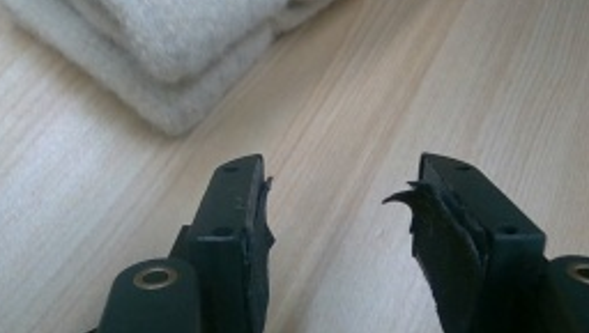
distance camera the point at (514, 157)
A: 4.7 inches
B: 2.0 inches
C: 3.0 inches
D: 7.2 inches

D: 7.2 inches

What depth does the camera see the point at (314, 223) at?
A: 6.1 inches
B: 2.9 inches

A: 6.1 inches

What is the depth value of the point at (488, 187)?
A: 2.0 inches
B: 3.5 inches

B: 3.5 inches

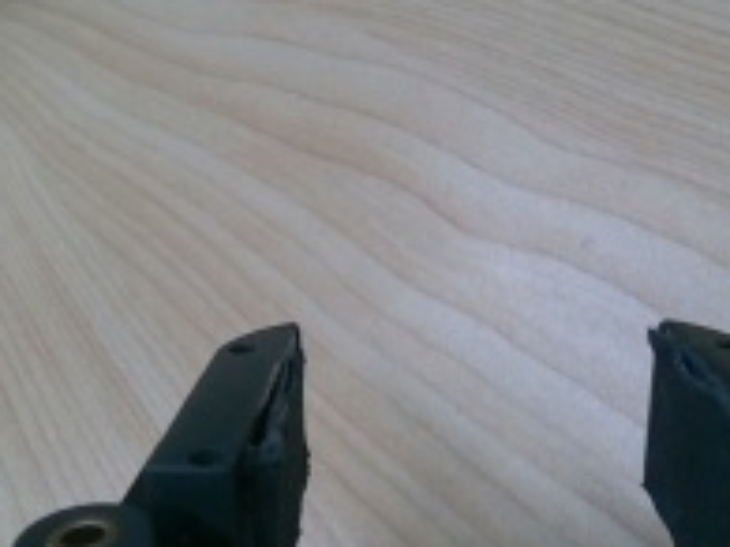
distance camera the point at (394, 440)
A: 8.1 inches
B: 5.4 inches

B: 5.4 inches

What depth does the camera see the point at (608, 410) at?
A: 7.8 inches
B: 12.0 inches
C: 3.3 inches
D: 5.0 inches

D: 5.0 inches

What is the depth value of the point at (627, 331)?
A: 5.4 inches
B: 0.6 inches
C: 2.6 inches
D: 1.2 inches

A: 5.4 inches

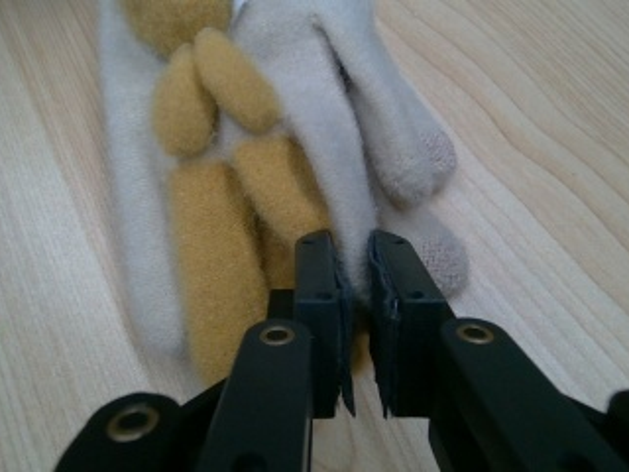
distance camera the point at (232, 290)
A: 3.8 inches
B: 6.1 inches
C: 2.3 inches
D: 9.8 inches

A: 3.8 inches

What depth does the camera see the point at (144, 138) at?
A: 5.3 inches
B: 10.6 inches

A: 5.3 inches

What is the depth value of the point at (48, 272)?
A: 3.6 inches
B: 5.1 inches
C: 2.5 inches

B: 5.1 inches

